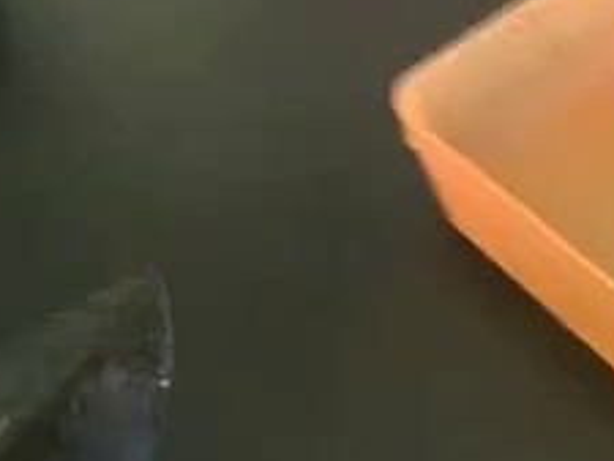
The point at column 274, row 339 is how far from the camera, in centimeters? 35.4
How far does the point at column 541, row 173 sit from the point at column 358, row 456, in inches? 5.6
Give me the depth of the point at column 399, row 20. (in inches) 18.0
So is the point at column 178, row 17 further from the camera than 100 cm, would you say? No
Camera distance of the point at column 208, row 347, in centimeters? 35.9
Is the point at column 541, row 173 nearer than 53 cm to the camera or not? Yes
